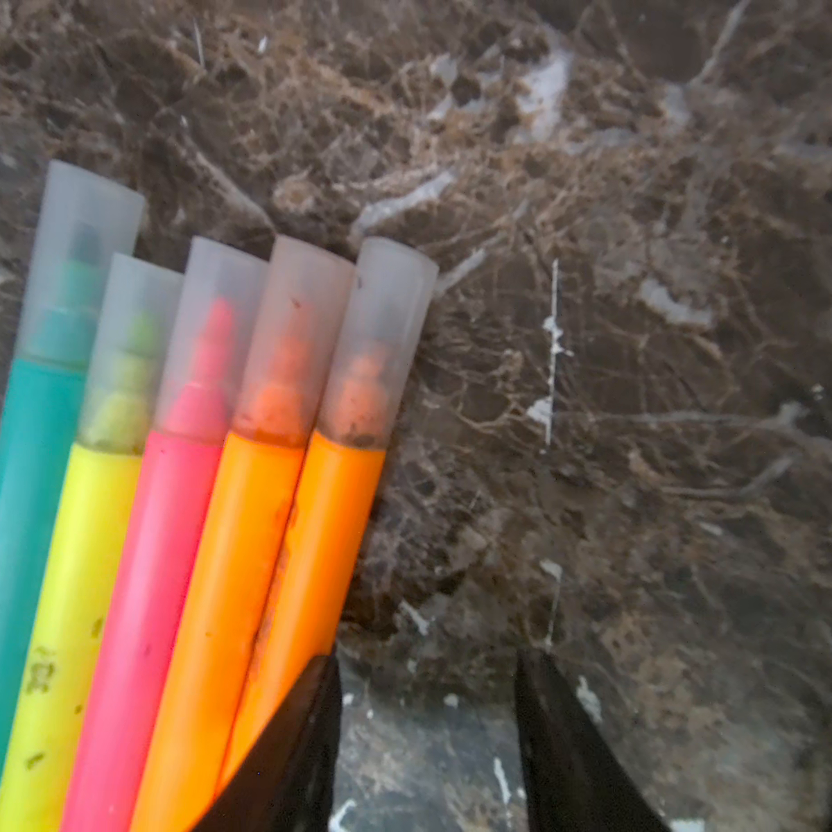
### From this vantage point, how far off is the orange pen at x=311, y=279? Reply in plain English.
The orange pen at x=311, y=279 sits about 3.5 inches away.

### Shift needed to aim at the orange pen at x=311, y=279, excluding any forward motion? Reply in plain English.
Move the gripper 0.9 inches left and 2.7 inches up.

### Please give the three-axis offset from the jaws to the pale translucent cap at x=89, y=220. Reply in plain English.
Estimate: 2.7 inches left, 3.1 inches up and 1.5 inches forward.

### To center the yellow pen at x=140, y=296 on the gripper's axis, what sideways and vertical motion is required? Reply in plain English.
To line the gripper up with the yellow pen at x=140, y=296 in its own frame, it should move 2.3 inches left and 2.6 inches up.

